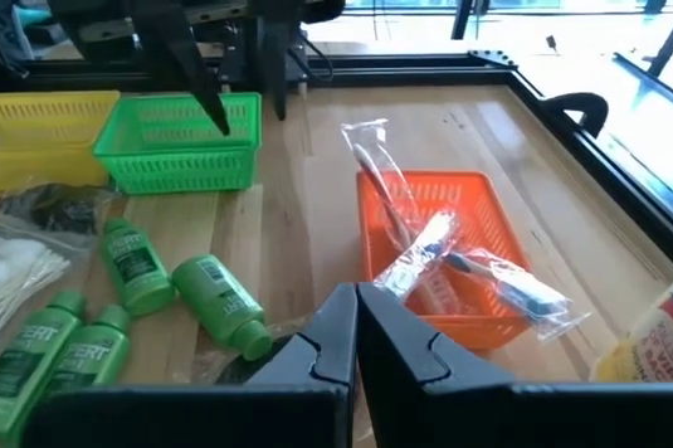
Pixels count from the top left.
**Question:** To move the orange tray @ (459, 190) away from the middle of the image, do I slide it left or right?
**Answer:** right

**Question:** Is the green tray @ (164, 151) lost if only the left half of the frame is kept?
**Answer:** no

